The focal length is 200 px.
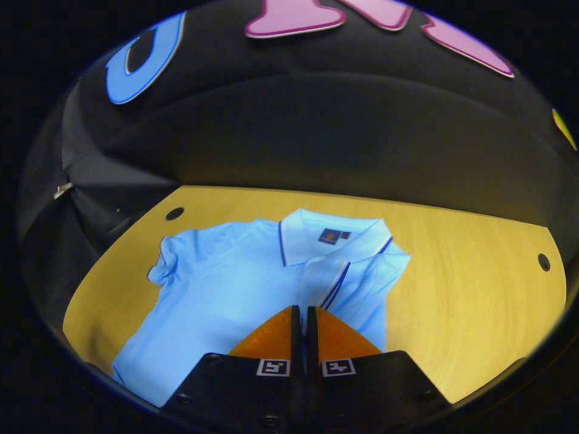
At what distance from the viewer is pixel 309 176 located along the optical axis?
354 mm

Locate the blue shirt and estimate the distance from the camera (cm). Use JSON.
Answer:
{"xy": [228, 289], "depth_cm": 22.4}

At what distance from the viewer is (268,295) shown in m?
0.214

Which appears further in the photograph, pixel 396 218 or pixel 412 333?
pixel 396 218

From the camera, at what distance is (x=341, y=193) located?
371 mm

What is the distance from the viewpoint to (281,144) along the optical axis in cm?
30.0

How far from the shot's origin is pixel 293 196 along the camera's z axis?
15.27 inches

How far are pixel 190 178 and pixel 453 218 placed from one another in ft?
2.009

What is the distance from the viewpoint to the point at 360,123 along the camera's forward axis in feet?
0.736

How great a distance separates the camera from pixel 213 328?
175 mm

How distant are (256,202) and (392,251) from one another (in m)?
0.272

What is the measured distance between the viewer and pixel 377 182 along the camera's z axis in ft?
1.012

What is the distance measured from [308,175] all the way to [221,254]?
220 mm

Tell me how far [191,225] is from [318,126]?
0.312 meters

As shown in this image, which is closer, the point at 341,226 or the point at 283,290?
the point at 283,290

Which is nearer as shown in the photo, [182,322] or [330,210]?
[182,322]

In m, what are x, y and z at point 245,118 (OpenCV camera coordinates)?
(-0.072, -0.179, 0.267)

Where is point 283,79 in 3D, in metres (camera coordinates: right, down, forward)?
(-0.012, -0.206, 0.194)
